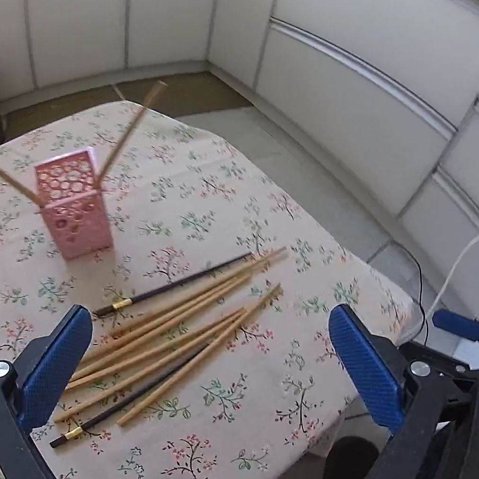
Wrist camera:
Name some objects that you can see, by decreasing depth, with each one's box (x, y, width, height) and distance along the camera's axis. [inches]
- wooden chopstick: [117, 283, 163, 143]; 11.5 in
- wooden chopstick: [70, 275, 179, 106]; 11.3 in

